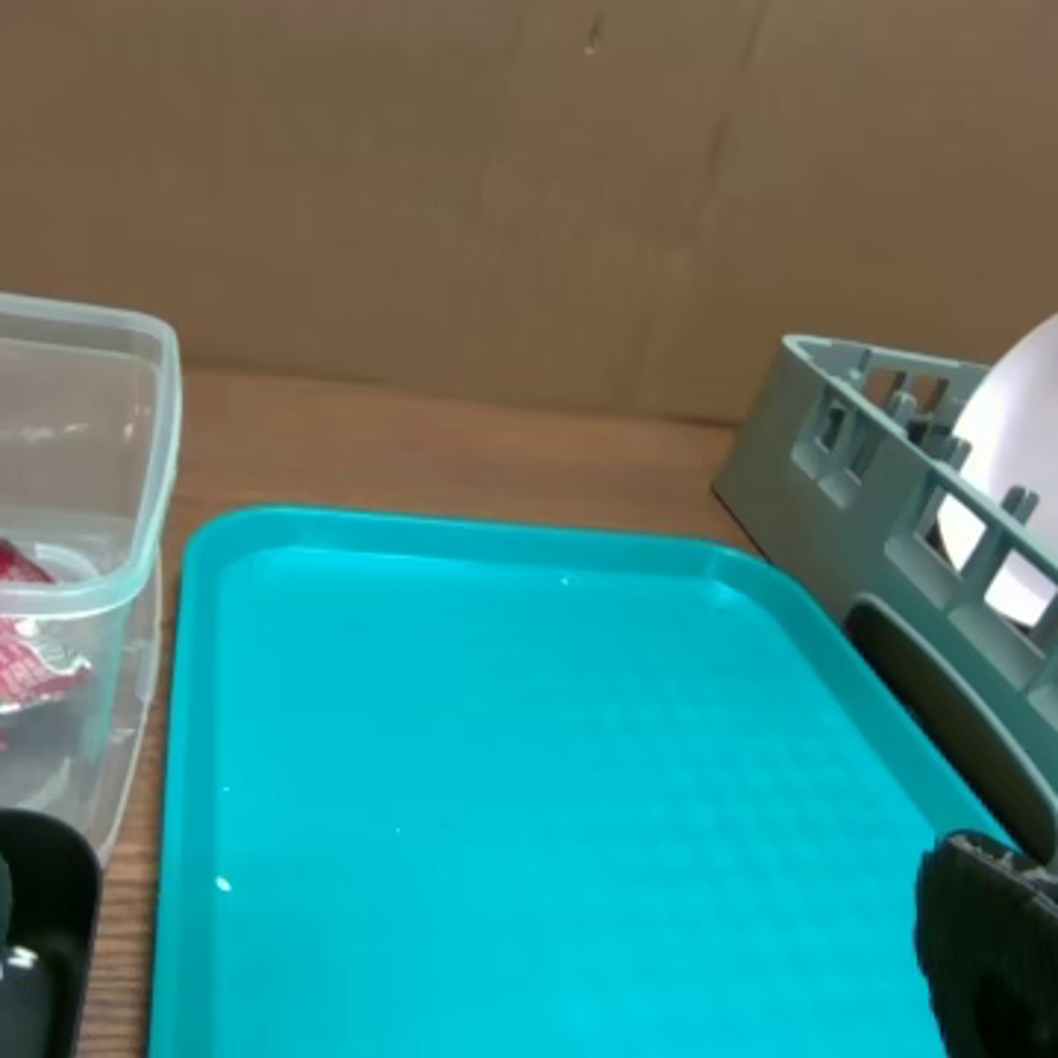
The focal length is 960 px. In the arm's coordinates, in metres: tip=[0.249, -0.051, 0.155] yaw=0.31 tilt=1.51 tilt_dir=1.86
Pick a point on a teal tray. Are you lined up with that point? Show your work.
Teal tray: at (565, 797)
Where the gripper would land if lowered straight down: below the picture
Gap right in the picture ≈ 0.077 m
Gap up in the picture ≈ 0.183 m
Picture right, in the arm's axes = (cos(yaw), sin(yaw)) = (cos(0.31), sin(0.31)) = (0.952, 0.305)
Picture up, in the arm's axes = (-sin(yaw), cos(yaw)) = (-0.305, 0.952)
Move = gap right × picture right + gap up × picture up = 0.077 × (0.952, 0.305) + 0.183 × (-0.305, 0.952) = (0.017, 0.198) m
New position = tip + move = (0.249, -0.051) + (0.017, 0.198) = (0.266, 0.147) m
Length of the move = √(0.017² + 0.198²) = 0.199 m
Lined up (within 0.02 m)? 0.199 ≥ 0.02, so no
